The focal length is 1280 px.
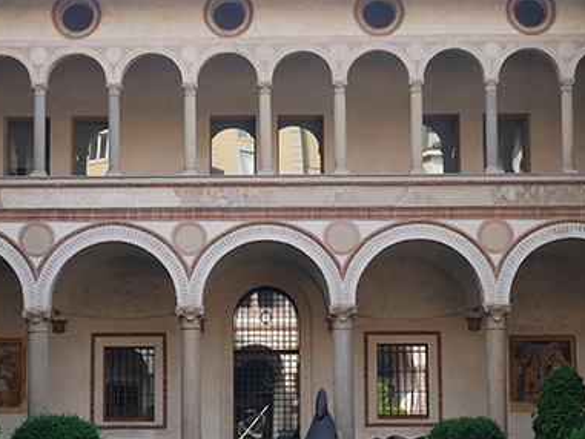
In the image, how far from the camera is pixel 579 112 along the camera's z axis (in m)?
26.5

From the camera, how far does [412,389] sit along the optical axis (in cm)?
2745

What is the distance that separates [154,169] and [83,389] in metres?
4.95

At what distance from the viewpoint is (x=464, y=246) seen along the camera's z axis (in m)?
24.1

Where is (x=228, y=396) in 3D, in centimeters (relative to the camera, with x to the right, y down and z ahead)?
(-139, 382, 2742)

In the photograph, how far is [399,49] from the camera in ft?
80.7

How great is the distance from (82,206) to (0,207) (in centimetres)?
154

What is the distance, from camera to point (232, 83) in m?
26.9

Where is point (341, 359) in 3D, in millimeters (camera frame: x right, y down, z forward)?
(919, 2632, 23969)

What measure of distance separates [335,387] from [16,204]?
692 centimetres

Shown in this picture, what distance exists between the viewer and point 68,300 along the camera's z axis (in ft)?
88.8

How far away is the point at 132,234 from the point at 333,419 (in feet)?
16.8

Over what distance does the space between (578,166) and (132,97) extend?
365 inches

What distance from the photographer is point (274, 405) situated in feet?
91.4

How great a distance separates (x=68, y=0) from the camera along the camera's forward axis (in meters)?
24.6

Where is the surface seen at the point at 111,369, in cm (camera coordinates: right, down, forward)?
(-390, 322, 2735)

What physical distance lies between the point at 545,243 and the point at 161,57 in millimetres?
8624

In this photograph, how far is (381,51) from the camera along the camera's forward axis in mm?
25375
